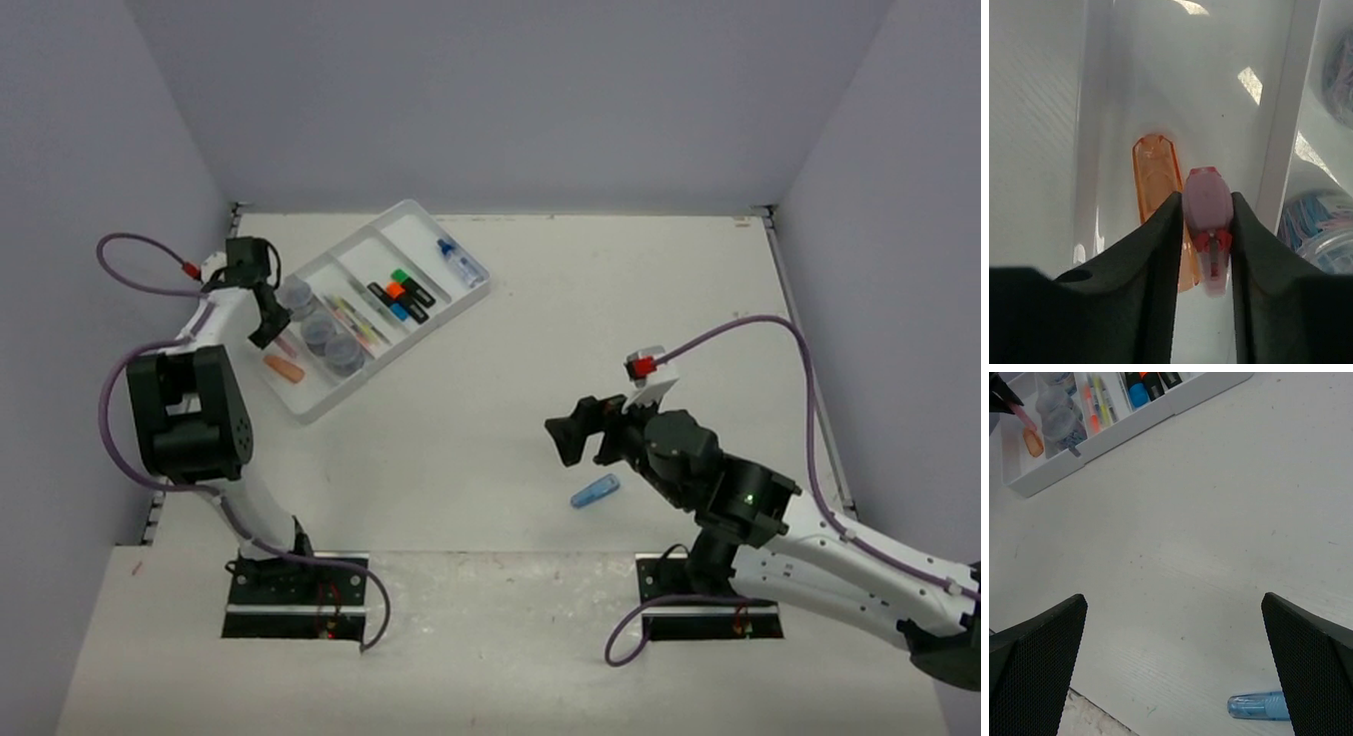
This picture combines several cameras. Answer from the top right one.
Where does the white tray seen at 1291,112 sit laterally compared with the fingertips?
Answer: 39 millimetres right.
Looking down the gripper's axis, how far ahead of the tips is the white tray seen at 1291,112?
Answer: 53 millimetres.
